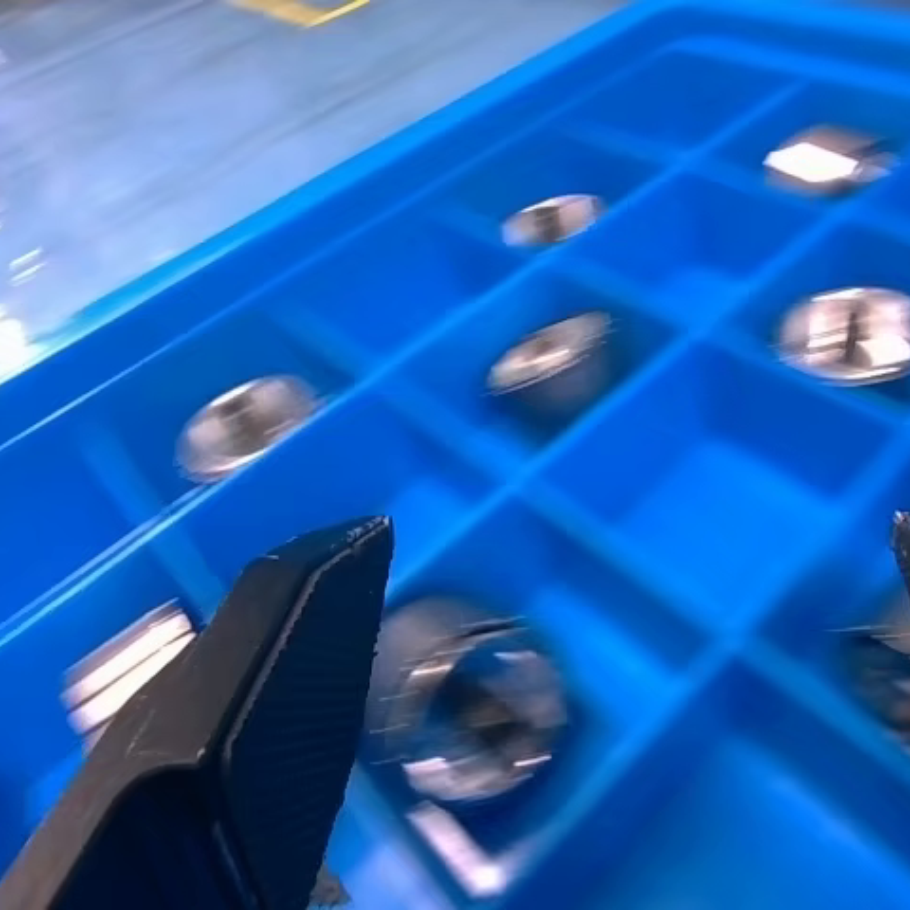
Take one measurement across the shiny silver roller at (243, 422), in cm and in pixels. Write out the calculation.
Physical size ≈ 3.5 cm
Edge pixels: (181, 464), (303, 383)
Size in the image = sqrt((303 - 181)^2 + (464 - 383)^2) = 146 px
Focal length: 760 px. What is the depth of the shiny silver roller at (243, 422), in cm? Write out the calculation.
Distance = focal length * physical size / size in the image = 760 * 3.5 / 146 = 18.2 cm
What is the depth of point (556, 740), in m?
0.137
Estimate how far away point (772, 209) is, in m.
0.194
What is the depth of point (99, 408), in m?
0.166
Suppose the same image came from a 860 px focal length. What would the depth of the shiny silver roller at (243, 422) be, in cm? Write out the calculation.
Distance = focal length * physical size / size in the image = 860 * 3.5 / 146 = 20.6 cm
